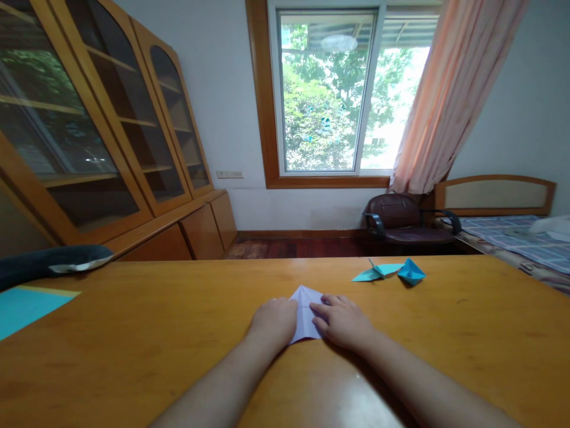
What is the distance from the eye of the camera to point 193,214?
1.218 metres

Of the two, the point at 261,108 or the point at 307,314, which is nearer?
the point at 307,314

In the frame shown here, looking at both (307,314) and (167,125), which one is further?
(167,125)

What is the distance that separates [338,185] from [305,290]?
1.590 metres

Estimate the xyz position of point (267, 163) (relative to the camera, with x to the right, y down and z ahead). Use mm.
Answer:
(-146, -593, 1648)

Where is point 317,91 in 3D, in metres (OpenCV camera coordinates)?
(0.899, -4.433, 4.976)

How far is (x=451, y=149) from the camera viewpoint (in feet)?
4.644

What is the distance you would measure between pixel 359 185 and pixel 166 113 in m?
1.671

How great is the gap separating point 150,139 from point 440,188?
2604 millimetres

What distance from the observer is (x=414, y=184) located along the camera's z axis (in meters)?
1.508

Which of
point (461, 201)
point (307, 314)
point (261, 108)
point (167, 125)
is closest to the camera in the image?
point (307, 314)

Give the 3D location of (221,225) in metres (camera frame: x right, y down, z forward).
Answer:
(-0.540, 0.127, 1.651)

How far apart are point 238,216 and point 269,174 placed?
2.108 feet

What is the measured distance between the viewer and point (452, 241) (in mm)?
1245

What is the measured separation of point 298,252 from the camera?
1.740 meters

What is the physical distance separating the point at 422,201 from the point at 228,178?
1859mm

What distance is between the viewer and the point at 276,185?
175.9 centimetres

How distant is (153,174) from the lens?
1.848m

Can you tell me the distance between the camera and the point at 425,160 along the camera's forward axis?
146.7 cm

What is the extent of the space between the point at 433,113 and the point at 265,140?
4.311ft

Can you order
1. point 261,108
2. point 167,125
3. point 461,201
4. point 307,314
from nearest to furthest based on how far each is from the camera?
1. point 307,314
2. point 167,125
3. point 261,108
4. point 461,201

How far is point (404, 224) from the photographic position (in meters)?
1.710

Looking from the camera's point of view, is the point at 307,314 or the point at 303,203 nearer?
the point at 307,314
